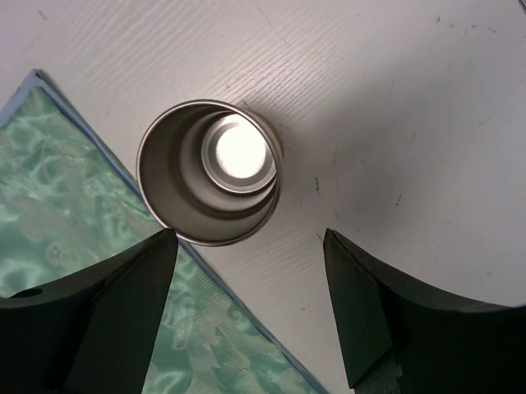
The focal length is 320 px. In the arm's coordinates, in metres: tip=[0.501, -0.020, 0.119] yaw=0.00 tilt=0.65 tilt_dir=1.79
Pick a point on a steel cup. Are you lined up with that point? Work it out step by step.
Steel cup: pixel (209, 172)
Where the gripper would land if lowered straight down: (259, 220)
Gap right in the picture ≈ -0.053 m
Gap up in the picture ≈ 0.011 m
Picture right, in the arm's axes = (cos(yaw), sin(yaw)) = (cos(0.00), sin(0.00)) = (1.000, 0.000)
Picture up, in the arm's axes = (-sin(yaw), cos(yaw)) = (0.000, 1.000)
Move = gap right * picture right + gap up * picture up = -0.053 * (1.000, 0.000) + 0.011 * (0.000, 1.000) = (-0.053, 0.011) m
New position = tip + move = (0.501, -0.020) + (-0.053, 0.011) = (0.448, -0.009) m
Distance to move = sqrt((-0.053)^2 + 0.011^2) = 0.054 m
Lined up (within 0.02 m)? 0.054 >= 0.02, so no
